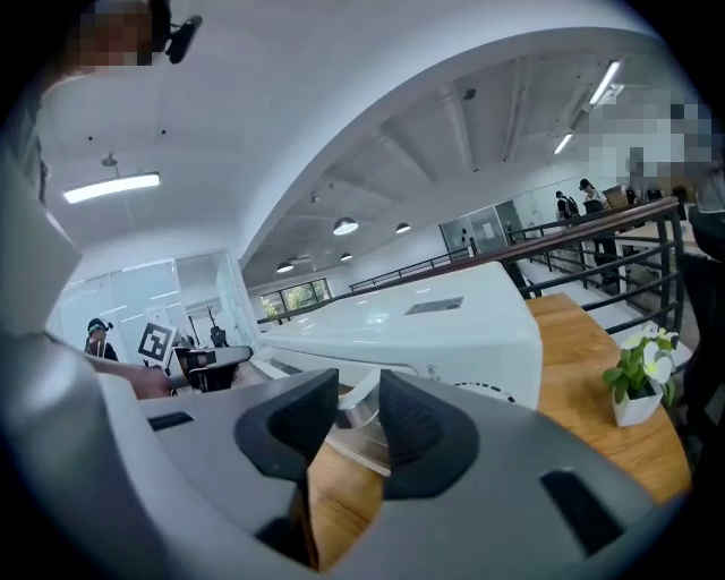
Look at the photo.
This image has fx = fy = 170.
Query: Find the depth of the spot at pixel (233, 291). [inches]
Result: Maybe 105.9 in.
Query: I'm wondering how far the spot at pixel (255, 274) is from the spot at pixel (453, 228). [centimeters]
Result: Around 651.5 cm.
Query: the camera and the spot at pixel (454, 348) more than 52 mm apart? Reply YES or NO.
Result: YES
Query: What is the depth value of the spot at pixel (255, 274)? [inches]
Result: 186.9 in.
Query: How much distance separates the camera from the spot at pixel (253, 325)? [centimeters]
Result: Maybe 266.8 cm.
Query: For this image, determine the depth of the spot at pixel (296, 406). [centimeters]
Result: I'd say 6.8 cm.
